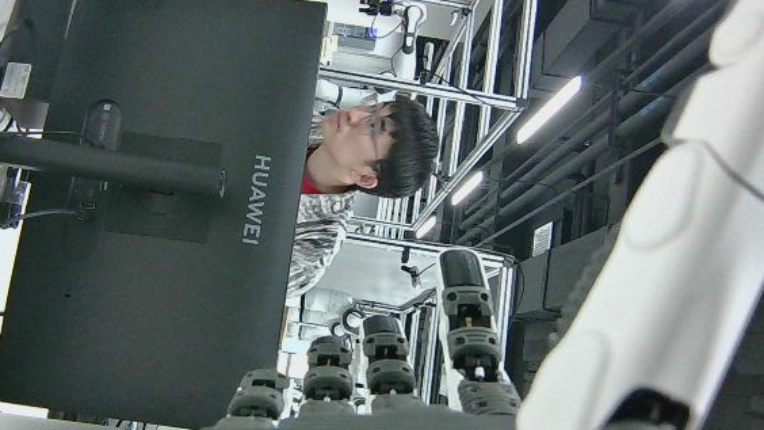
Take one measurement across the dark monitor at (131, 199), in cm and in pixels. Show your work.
Real span ≈ 31.4 cm
Edge pixels: (33, 186), (294, 221)
Apparent span = √((294 − 33)² + (221 − 186)²) = 263 px
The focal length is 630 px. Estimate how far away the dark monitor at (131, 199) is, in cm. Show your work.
Depth = focal length × real span ÷ apparent span = 630 × 31.4 ÷ 263 = 75.2 cm
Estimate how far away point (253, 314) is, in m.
0.711
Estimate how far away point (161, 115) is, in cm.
75.3
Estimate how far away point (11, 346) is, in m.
0.714
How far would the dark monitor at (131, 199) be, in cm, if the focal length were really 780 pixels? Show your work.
Depth = focal length × real span ÷ apparent span = 780 × 31.4 ÷ 263 = 93.1 cm
